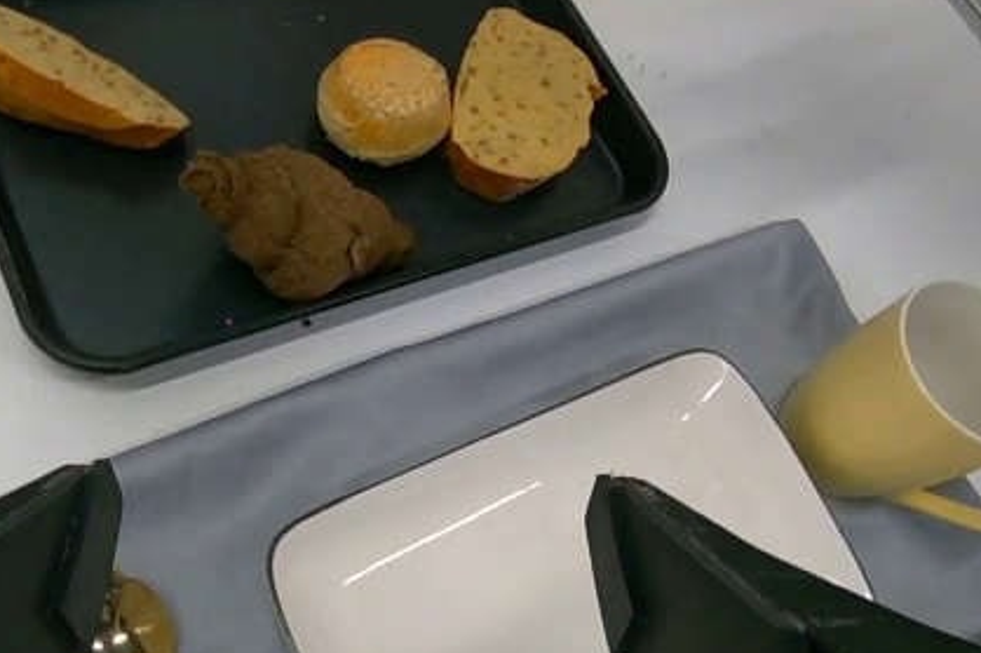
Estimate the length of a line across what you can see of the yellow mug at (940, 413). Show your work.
True size ≈ 10.7 cm
Edges: (917, 507), (972, 284)
Size in the image = √((972 - 917)² + (507 - 284)²) = 230 px
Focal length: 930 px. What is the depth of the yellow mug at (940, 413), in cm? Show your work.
Distance from the camera = focal length · true size / size in the image = 930 · 10.7 / 230 = 43.3 cm
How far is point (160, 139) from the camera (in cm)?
43.1
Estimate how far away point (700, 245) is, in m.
0.50
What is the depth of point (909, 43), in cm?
63.3
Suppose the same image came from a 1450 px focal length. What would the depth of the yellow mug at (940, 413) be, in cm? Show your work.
Distance from the camera = focal length · true size / size in the image = 1450 · 10.7 / 230 = 67.5 cm
